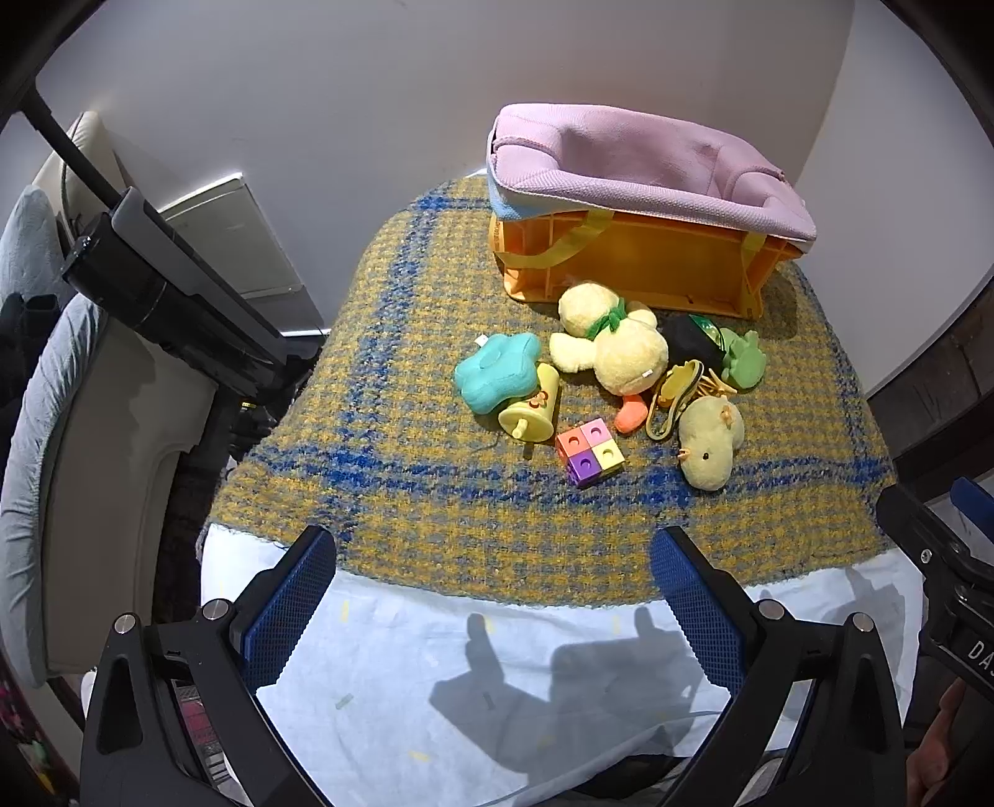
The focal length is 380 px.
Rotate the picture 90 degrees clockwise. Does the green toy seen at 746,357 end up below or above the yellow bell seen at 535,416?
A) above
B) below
B)
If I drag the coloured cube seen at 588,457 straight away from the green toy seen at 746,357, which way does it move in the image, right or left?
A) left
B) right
A)
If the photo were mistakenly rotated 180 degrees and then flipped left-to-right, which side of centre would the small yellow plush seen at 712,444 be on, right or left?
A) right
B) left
A)
